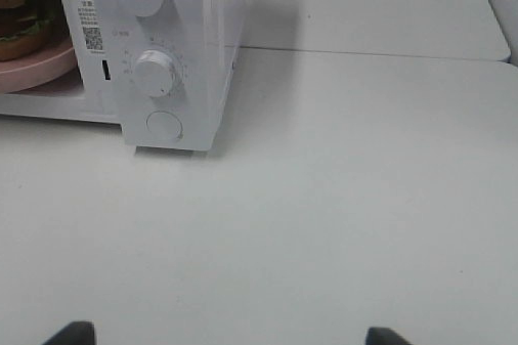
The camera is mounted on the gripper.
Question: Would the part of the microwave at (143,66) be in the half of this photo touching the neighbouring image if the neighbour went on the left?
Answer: yes

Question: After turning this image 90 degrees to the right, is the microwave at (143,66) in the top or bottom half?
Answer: top

